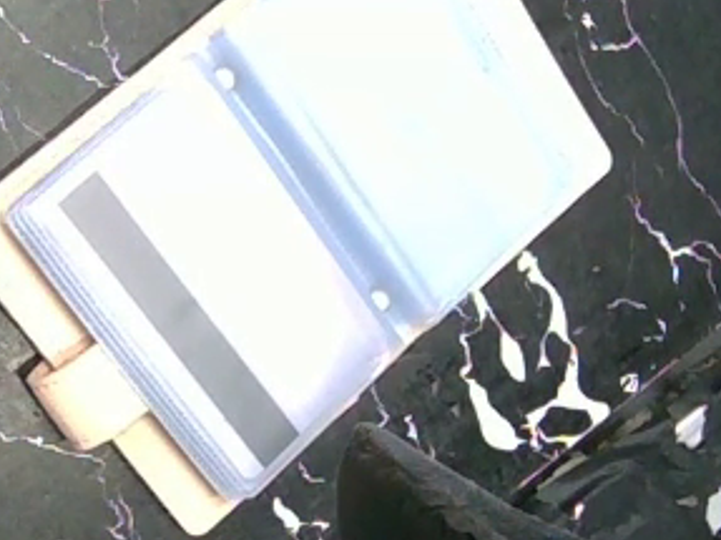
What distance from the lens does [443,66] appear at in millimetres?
295

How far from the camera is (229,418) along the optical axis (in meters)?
0.269

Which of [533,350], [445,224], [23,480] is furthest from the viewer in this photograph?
[533,350]

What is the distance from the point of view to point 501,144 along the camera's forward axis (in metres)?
0.308

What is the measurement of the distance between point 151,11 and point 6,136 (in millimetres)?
48

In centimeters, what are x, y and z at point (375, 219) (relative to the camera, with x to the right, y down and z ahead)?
(0.2, -1.3, 28.9)

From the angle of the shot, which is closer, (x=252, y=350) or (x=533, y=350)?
(x=252, y=350)

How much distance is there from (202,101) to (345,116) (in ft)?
0.126

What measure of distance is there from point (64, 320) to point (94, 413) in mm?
24

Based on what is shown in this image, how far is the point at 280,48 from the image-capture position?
0.890ft

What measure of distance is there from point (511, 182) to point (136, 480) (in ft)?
0.420

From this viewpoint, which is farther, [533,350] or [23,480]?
[533,350]

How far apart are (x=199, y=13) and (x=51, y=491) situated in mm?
125

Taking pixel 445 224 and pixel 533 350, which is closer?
pixel 445 224

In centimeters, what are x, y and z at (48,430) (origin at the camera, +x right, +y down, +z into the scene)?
(-7.6, 4.0, 26.0)

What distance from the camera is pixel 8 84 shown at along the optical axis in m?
0.248

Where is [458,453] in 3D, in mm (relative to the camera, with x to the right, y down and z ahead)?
(26, 52, 321)

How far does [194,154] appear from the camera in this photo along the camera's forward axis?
10.26 inches

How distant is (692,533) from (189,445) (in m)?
0.180

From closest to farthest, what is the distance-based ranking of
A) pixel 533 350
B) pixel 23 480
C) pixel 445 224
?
1. pixel 23 480
2. pixel 445 224
3. pixel 533 350

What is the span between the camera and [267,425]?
27.5cm

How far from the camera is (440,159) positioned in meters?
0.296

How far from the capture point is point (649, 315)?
350 mm
